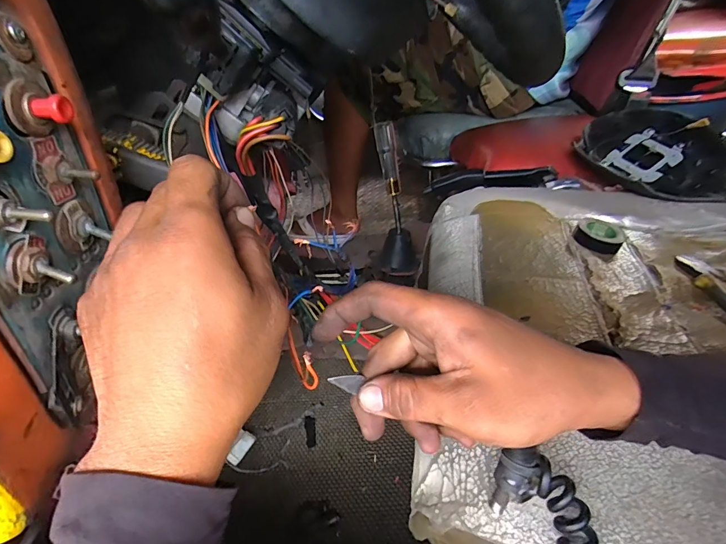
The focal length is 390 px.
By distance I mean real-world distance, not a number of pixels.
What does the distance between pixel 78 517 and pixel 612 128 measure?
83.8 cm

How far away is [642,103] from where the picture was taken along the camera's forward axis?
79.6 cm

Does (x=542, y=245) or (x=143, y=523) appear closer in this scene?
(x=143, y=523)

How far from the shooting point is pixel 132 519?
13.1 cm

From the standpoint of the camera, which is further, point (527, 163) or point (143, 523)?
point (527, 163)

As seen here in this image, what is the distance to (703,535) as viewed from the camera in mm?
236

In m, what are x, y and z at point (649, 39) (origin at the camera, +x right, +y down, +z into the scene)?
(0.580, -0.471, 0.791)

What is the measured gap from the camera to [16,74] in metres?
0.181

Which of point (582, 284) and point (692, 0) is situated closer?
point (582, 284)

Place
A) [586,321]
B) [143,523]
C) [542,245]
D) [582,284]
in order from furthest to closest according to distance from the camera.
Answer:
[542,245], [582,284], [586,321], [143,523]

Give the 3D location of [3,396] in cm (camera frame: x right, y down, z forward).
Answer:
(-17.2, 5.9, 18.7)

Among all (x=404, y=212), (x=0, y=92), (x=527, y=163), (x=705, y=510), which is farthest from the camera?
(x=404, y=212)

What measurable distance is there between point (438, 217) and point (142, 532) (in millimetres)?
540

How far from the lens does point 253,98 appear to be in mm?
330

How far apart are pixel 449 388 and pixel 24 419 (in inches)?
8.60

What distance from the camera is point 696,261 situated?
457mm

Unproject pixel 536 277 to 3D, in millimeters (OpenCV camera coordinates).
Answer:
(187, 6, 420)

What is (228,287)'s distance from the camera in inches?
6.31

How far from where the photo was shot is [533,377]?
185 millimetres

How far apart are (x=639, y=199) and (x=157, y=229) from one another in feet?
2.161

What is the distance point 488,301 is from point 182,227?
0.324 m

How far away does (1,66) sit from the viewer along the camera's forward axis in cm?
17.4

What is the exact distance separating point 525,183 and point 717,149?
25.8cm
